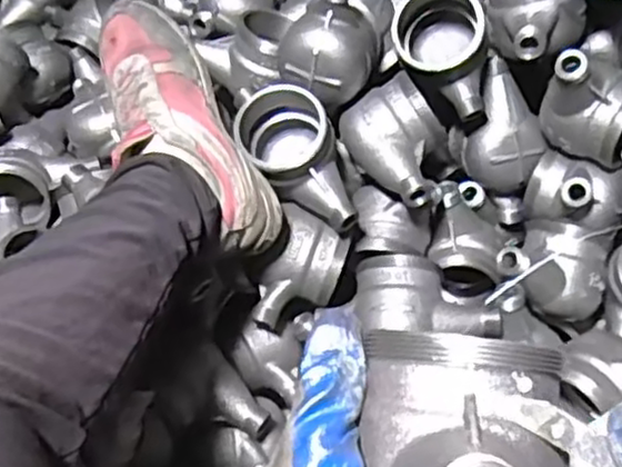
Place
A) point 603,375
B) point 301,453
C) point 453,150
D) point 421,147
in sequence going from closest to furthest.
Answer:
point 301,453, point 603,375, point 421,147, point 453,150

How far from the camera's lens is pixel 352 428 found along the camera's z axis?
28.0cm

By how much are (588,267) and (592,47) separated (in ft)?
0.644

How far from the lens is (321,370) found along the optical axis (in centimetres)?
28.5

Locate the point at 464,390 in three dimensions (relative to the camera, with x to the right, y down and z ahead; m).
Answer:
(0.053, 0.055, 0.266)

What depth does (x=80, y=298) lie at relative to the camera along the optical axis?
15.78 inches

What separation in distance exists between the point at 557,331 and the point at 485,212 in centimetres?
13.2

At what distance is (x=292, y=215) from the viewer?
25.98 inches

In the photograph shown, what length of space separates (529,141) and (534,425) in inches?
18.85

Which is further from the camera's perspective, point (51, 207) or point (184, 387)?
point (51, 207)

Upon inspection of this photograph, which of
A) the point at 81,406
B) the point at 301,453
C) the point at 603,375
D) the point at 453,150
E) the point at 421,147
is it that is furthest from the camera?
the point at 453,150

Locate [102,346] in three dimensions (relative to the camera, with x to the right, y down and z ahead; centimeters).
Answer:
(-10.8, 5.9, 39.6)

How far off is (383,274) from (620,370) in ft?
0.660

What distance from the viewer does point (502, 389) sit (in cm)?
26.7

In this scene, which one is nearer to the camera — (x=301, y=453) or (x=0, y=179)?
(x=301, y=453)

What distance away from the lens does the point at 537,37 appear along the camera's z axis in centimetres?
61.9

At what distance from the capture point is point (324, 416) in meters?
0.276

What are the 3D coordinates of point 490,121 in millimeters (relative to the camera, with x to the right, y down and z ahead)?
(165, -103, 703)

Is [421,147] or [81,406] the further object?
[421,147]

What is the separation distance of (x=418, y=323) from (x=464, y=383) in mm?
376

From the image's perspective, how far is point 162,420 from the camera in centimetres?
59.6

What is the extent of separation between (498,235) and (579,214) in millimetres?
102

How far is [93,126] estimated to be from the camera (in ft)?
2.519
